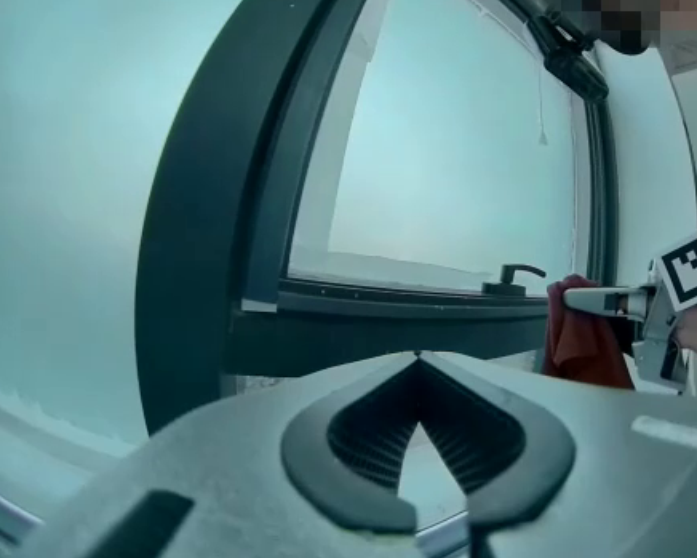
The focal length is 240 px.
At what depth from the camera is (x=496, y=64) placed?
35.6cm

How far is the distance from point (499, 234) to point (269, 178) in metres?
0.424

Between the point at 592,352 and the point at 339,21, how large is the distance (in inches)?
19.62

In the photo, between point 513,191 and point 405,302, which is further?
point 513,191

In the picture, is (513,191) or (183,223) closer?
(183,223)

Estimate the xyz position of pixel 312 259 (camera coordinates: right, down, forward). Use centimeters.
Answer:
(-4.8, -2.5, 32.3)

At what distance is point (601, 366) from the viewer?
0.177m

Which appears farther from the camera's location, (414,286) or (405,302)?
(414,286)

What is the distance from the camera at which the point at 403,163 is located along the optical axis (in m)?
0.338

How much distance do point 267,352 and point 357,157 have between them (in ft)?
0.893

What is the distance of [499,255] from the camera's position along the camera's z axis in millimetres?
418

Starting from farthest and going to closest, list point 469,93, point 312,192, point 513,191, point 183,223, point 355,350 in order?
point 513,191 → point 469,93 → point 312,192 → point 355,350 → point 183,223

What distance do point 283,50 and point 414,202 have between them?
26.8 centimetres

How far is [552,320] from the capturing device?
9.44 inches

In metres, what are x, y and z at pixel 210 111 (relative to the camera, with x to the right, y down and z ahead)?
(-0.123, -0.131, 0.167)

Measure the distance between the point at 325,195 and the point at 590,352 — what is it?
384 millimetres

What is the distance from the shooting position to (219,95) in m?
0.165

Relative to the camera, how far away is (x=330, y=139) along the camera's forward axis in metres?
0.303

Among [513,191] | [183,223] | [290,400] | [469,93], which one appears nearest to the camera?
[290,400]

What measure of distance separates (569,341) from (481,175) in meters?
0.331

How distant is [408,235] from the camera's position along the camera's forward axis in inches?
14.07

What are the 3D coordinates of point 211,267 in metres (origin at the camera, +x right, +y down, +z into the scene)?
(-0.109, -0.006, 0.190)

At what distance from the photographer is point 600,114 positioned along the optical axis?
39.5 centimetres
